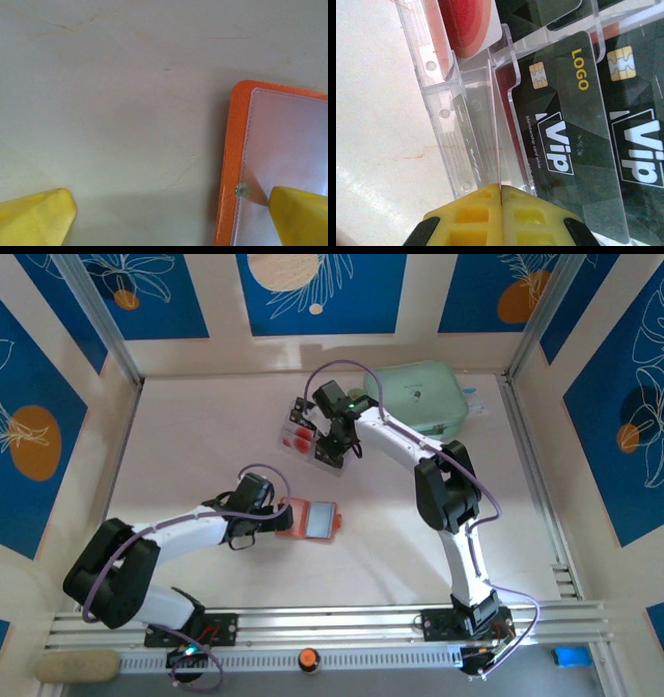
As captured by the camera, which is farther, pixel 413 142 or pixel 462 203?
pixel 413 142

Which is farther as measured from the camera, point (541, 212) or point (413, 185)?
point (413, 185)

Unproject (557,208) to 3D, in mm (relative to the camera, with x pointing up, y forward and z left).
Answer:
(-30, 69, -20)

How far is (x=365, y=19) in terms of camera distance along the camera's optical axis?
141 mm

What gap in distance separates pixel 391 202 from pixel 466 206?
0.378 ft

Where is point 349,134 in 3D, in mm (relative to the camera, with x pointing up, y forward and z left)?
(-8, 147, 110)

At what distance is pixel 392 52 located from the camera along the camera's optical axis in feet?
0.476

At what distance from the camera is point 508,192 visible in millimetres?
82

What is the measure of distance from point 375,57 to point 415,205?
11.6 cm

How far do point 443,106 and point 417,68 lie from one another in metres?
0.034

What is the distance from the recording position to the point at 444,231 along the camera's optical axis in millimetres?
57

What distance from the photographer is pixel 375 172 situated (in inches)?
5.98

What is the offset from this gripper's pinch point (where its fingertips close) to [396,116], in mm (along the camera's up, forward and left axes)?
(39, 56, 78)

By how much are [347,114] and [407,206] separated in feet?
0.271

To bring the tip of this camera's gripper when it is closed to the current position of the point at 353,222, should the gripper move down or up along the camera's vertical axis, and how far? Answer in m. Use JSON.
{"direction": "down", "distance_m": 0.043}

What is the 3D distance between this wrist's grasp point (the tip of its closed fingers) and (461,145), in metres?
0.069

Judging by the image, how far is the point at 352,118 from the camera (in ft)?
0.479

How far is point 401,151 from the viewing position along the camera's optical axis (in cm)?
15.3

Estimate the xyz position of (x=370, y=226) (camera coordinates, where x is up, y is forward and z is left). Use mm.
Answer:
(-80, 155, 100)

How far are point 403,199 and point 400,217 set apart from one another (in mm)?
15

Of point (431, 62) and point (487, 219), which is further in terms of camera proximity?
point (431, 62)

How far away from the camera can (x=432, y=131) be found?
0.154 meters

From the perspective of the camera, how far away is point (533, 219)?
0.073m

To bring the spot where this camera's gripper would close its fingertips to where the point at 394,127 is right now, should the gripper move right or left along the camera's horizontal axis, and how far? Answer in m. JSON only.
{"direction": "left", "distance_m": 0.080}

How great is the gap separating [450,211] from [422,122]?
0.099 m
